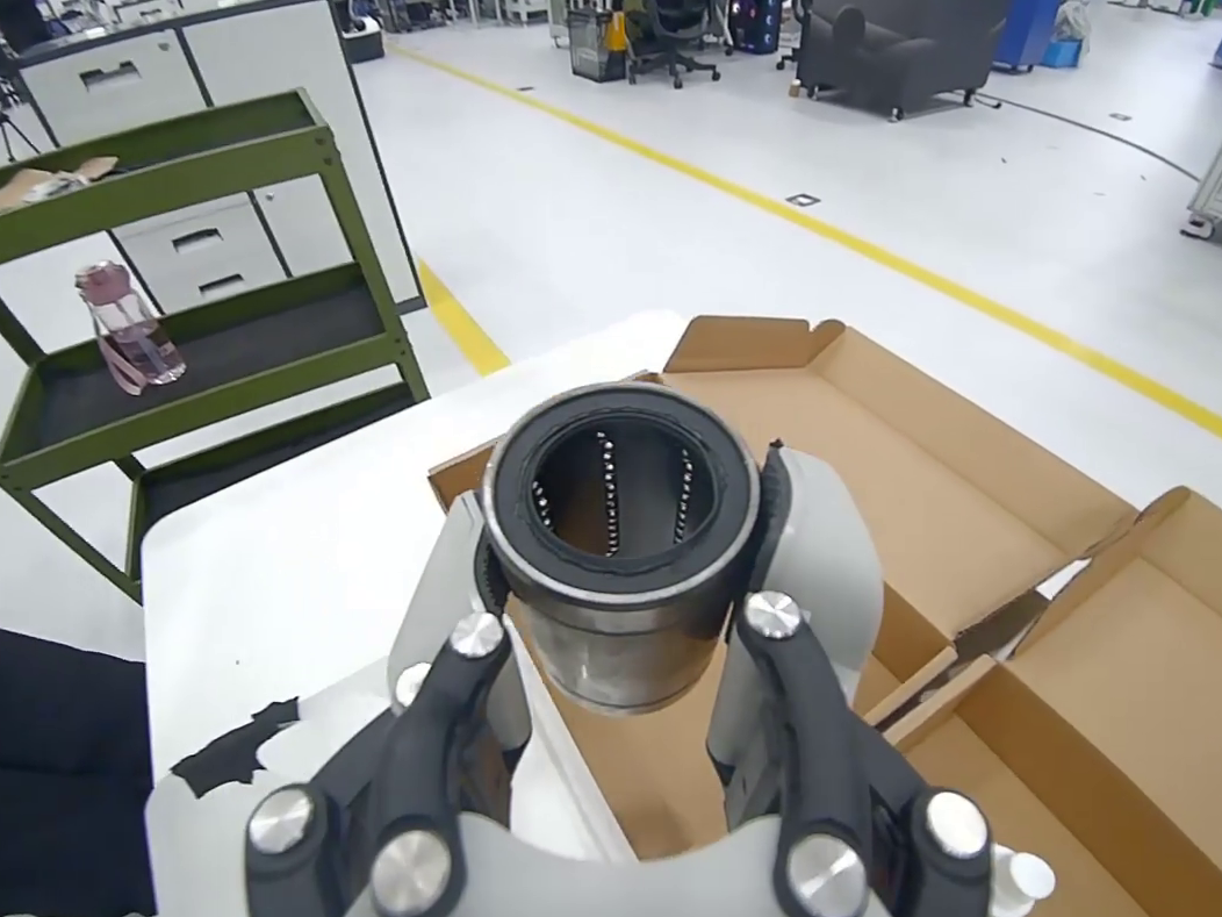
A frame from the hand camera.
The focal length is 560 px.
Input: Compute the depth of the bottle at pixel x=138, y=351 in camera coordinates.
Output: 94 cm.
Input: Planning a pinch grasp on the bottle at pixel x=138, y=351: how wide is it?
Output: 10 cm.
